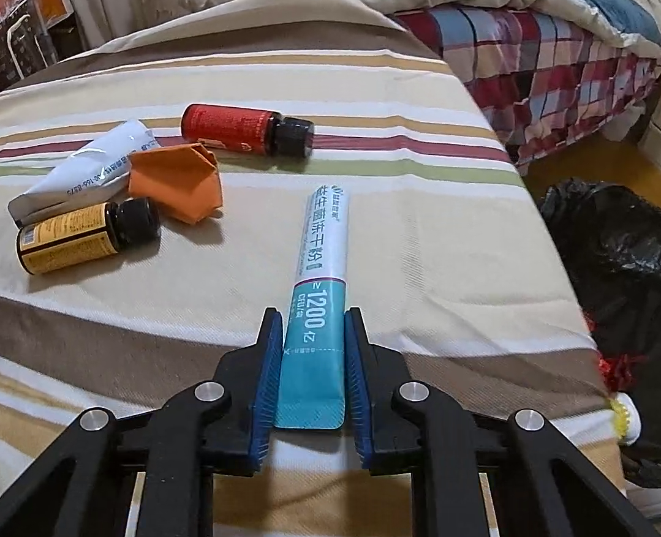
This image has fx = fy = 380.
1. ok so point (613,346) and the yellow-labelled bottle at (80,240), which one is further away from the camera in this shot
Point (613,346).
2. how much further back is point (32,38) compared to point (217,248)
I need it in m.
0.635 metres.
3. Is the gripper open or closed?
The gripper is partly open, with its jaws on either side of a narrow sachet.
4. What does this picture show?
A black gripper with blue pads is around a teal and white sachet on a striped cloth, with small bottles and other items nearby.
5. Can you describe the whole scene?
A striped cloth in cream, brown and other colours covers a surface, and a black gripper reaches in from the bottom edge around a teal and white sachet. Two small bottles with black caps, a white packet and a folded orange piece lie on the left. Plaid fabric is at the upper right, and a black plastic bag is at the right edge.
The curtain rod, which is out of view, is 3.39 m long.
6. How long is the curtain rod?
The curtain rod is 3.39 m long.
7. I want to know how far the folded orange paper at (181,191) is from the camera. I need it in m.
0.152 metres.
